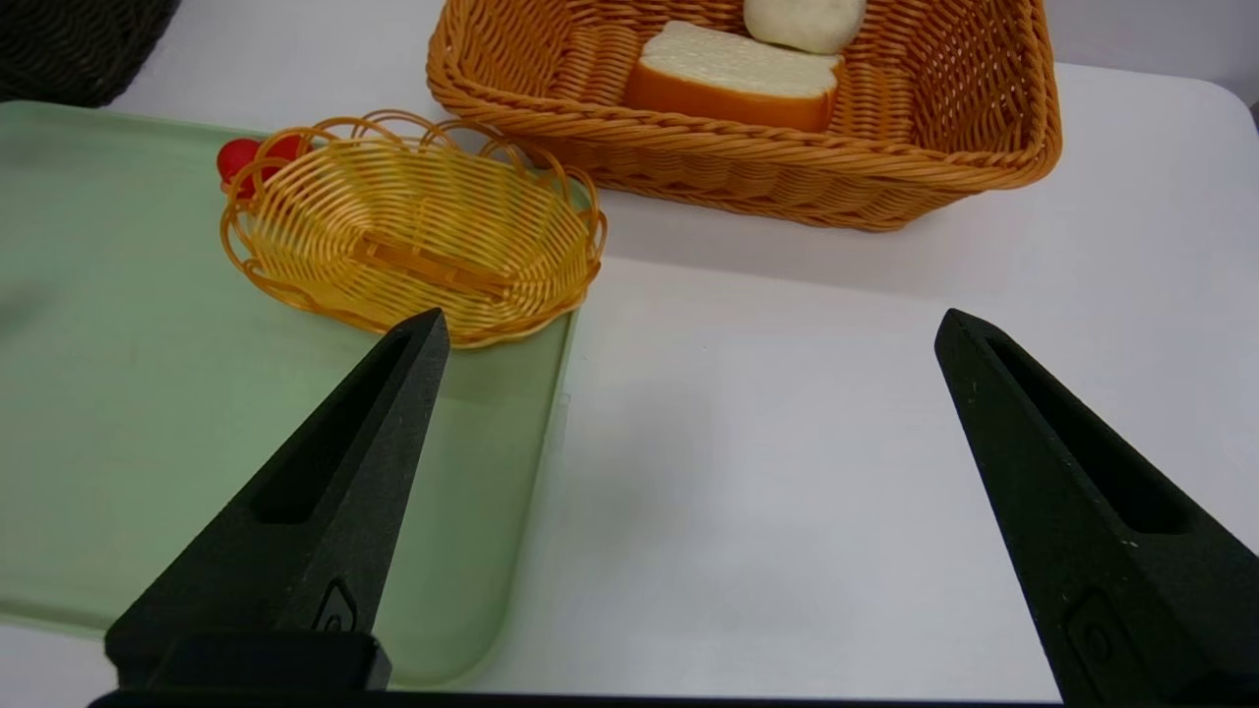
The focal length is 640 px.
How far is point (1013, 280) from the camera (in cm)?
35.7
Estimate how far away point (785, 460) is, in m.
0.309
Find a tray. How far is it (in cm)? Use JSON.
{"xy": [118, 412], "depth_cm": 31.0}
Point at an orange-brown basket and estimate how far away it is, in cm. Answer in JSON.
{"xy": [787, 162], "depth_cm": 28.4}
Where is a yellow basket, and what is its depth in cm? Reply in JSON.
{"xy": [412, 236], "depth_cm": 33.7}
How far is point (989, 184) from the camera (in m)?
0.278
